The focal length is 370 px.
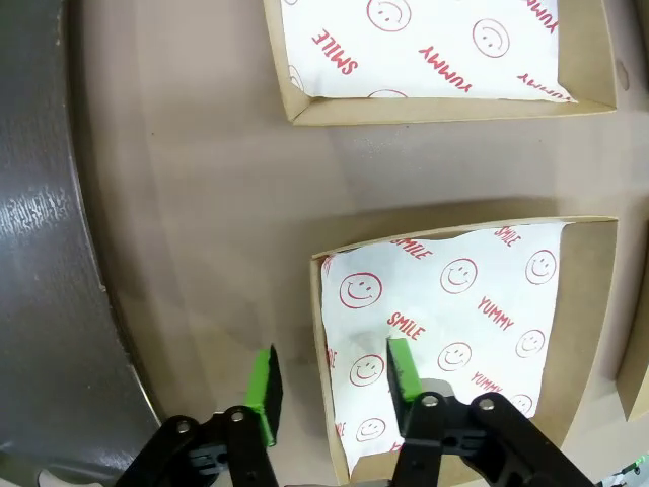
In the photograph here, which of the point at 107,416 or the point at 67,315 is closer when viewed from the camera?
the point at 67,315

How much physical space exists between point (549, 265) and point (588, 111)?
0.258ft

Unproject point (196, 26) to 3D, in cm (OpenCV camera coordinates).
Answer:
(-5.2, -8.9, 12.4)

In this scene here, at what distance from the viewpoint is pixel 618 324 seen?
17.3 centimetres

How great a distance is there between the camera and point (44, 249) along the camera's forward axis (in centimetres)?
14.6

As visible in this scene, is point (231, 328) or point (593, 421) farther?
point (593, 421)

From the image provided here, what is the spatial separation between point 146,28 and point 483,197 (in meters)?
0.16

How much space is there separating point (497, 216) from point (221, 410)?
0.17m

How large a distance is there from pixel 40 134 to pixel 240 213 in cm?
10.8

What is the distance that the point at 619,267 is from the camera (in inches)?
6.34

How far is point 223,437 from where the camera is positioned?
0.10m

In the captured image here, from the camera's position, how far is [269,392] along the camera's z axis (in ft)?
0.39

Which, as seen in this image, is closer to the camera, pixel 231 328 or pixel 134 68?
pixel 134 68

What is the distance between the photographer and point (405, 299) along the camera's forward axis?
0.16 metres

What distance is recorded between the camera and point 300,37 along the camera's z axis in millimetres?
124

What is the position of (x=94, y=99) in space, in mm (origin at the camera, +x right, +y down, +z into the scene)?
(-100, -65, 130)

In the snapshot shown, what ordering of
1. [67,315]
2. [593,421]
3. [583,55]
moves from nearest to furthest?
[583,55], [67,315], [593,421]

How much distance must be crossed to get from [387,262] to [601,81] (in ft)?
0.40

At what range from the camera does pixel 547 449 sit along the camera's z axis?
65mm

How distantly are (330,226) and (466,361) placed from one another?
10.0cm

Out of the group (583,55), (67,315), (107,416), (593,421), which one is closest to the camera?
(583,55)

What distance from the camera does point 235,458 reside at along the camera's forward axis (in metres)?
0.08

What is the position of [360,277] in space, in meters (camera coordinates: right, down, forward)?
(0.015, 0.012, 0.151)
